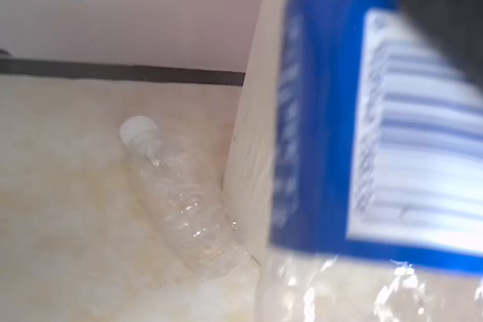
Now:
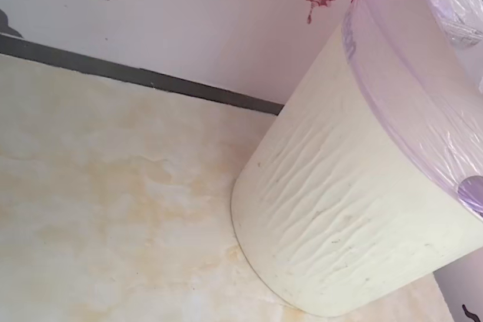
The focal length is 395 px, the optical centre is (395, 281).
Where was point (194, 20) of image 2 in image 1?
[173, 0]
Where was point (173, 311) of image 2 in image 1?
[182, 307]
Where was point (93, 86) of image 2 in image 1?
[82, 90]
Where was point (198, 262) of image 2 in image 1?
[205, 252]
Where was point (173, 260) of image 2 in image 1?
[178, 255]
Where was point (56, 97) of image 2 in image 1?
[45, 107]
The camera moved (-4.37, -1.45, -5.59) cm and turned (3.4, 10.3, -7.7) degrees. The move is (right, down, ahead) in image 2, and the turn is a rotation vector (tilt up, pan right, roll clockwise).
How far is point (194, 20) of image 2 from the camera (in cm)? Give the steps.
In image 1: (173, 0)
Lens distortion: small, but non-square pixels can throw off triangulation
Depth ≈ 45.3 cm
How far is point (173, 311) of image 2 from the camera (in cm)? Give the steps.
In image 1: (182, 307)
Lens distortion: small
Corrected for the turn = (182, 307) rotated by (-3.4, -10.3, 7.7) degrees = (75, 298)
Parallax in x = 75 - 173 = -98 px
Pixels from centre = 75 - 395 = -320 px
Depth = (focal length × move right - pixels from centre × move ahead) / parallax = (395 × (-4.37) - (-320) × (-5.59)) / (-98) = (-1726.15 - 1788.8) / (-98) = -3514.95 / (-98) = 35.9 cm
